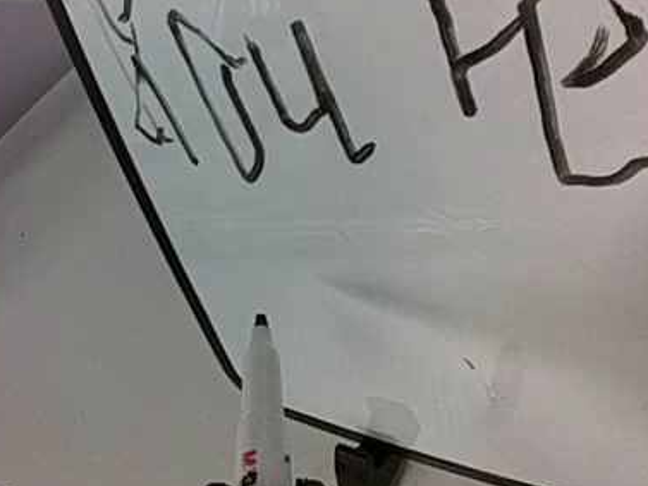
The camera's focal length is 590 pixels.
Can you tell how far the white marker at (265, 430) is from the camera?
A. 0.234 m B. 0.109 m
B.
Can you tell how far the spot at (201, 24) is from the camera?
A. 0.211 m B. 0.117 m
B.
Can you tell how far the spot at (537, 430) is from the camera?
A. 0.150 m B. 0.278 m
A.
